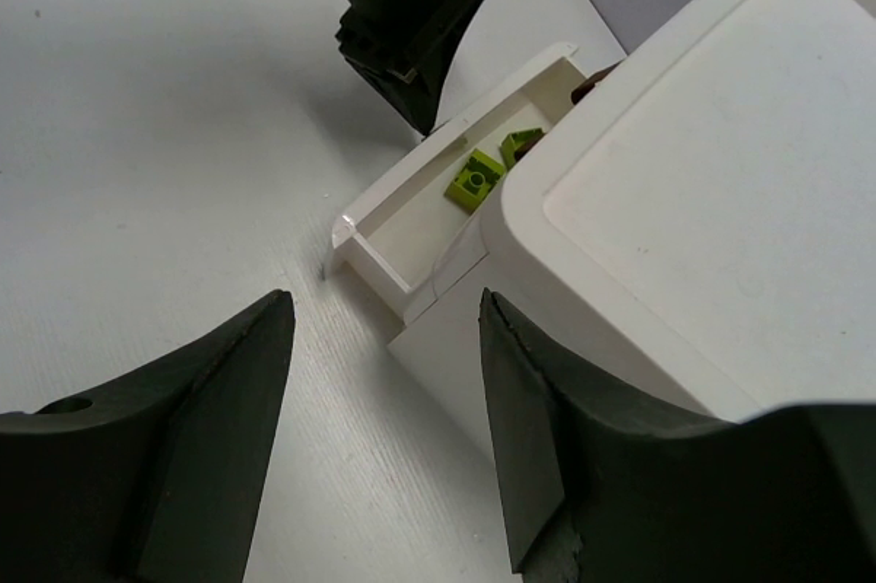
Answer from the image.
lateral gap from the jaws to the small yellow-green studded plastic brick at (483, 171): Right by 0.064 m.
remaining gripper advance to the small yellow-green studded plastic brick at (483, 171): 0.260 m.
